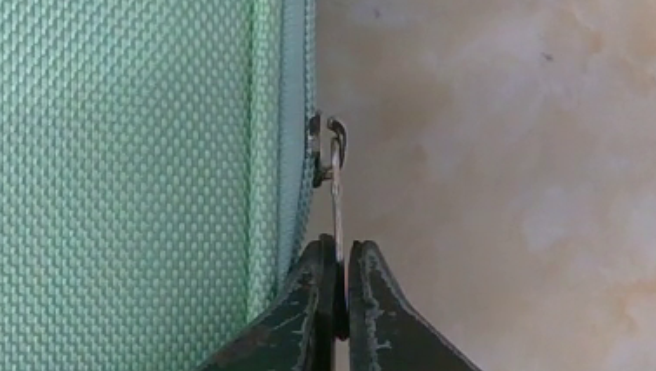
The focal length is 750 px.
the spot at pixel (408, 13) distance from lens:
22 centimeters.
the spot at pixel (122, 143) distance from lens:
14 centimeters.
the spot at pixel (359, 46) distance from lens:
21 centimeters.
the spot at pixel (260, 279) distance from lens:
14 centimeters.
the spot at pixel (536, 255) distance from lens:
23 centimeters.
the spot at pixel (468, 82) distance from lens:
22 centimeters.
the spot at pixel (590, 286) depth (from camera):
23 centimeters.
